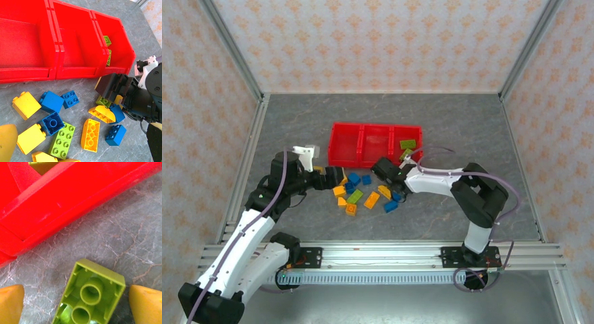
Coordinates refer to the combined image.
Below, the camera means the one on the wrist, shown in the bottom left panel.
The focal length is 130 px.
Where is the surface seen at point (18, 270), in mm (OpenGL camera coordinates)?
(-58, -26, -121)

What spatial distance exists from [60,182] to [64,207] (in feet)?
0.04

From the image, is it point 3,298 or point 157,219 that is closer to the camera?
point 3,298

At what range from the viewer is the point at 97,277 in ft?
0.30

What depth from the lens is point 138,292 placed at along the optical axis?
0.08 metres

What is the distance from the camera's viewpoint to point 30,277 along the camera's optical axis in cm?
11.8

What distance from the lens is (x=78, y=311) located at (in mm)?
88

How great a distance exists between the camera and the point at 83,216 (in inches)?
4.05

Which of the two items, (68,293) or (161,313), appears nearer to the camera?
(161,313)

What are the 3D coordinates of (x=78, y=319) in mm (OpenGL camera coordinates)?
(-2, -49, -85)

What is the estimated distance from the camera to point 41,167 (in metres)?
0.09

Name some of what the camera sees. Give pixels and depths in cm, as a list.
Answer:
- tabletop (142, 222): 9.2 cm
- bins (34, 212): 6.7 cm

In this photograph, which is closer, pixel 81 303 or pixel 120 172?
pixel 120 172

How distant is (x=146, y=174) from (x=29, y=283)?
0.389ft

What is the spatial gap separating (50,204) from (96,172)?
0.03 m

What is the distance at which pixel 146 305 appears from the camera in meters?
0.07

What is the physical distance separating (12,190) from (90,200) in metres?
0.07

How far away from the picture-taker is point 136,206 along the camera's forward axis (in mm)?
93
